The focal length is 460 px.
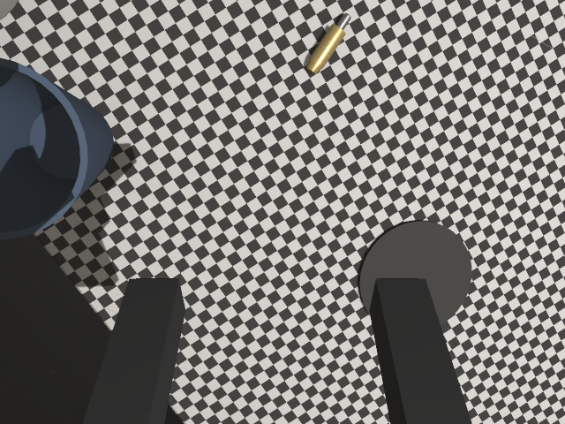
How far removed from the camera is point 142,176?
298 mm

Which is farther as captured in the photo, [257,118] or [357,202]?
[357,202]

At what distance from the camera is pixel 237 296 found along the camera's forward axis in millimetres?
322

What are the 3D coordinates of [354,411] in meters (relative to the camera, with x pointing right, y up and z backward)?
(0.056, -0.154, -0.353)

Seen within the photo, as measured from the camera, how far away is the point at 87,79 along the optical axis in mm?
282

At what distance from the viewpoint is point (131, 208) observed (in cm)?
30.0

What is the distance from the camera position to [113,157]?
293 mm

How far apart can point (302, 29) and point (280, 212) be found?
0.398 feet

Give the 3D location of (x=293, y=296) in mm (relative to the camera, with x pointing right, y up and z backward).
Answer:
(8, -61, -329)

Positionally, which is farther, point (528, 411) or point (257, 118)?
point (528, 411)

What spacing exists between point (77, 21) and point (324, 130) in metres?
0.168

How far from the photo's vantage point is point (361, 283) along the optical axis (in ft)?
1.083

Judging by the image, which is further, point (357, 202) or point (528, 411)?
point (528, 411)

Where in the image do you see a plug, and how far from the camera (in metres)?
(327, 45), 0.289 metres

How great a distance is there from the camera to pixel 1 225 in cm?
19.9

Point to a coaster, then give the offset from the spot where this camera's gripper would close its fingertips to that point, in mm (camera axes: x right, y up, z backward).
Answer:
(419, 259), offset (101, -19, -242)

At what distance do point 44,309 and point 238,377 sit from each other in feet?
3.609

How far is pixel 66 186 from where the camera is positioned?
268mm

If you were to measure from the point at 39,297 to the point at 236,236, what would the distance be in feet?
3.696
